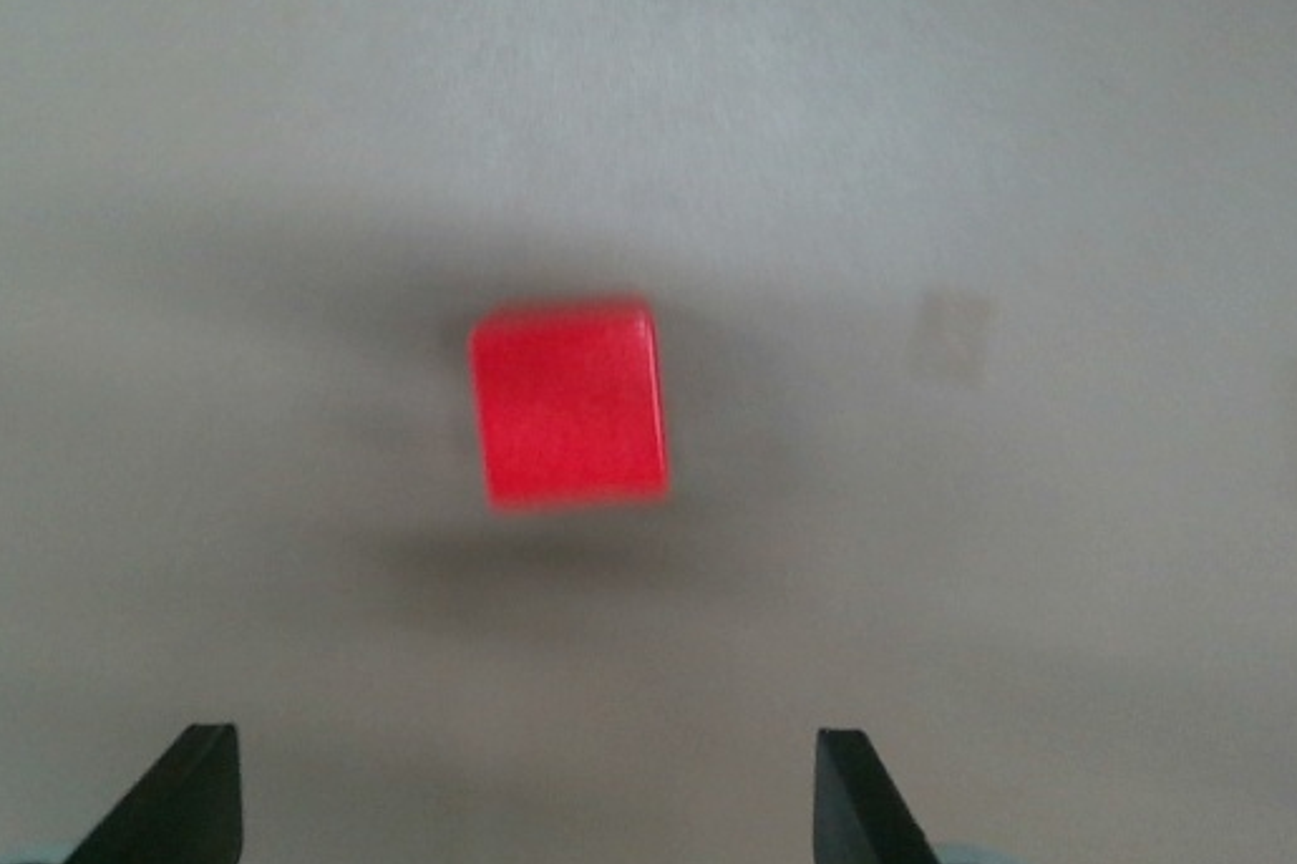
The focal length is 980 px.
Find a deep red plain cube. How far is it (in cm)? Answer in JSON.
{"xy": [565, 371], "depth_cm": 26.2}
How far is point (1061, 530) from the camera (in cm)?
32.1
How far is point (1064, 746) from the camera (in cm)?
33.7
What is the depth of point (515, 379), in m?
0.263
